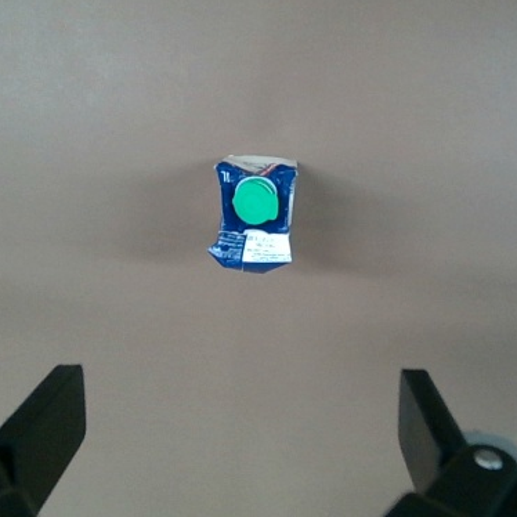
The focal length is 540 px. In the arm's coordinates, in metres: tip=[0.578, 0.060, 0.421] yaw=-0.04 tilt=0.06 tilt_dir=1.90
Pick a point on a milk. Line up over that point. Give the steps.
Milk: at (252, 217)
Spot straight below the gripper: (272, 250)
Offset right in the picture ~ -0.014 m
Offset up in the picture ~ 0.025 m
Picture right, in the arm's axes = (cos(yaw), sin(yaw)) = (cos(-0.04), sin(-0.04)) = (0.999, -0.040)
Picture up, in the arm's axes = (-sin(yaw), cos(yaw)) = (0.040, 0.999)
Move = offset right * picture right + offset up * picture up = -0.014 * (0.999, -0.040) + 0.025 * (0.040, 0.999) = (-0.013, 0.026) m
New position = tip + move = (0.578, 0.060) + (-0.013, 0.026) = (0.565, 0.086) m
Length of the move = sqrt((-0.013)**2 + 0.026**2) = 0.029 m
Lined up before the move (within 0.02 m)? 0.029 >= 0.02, so no
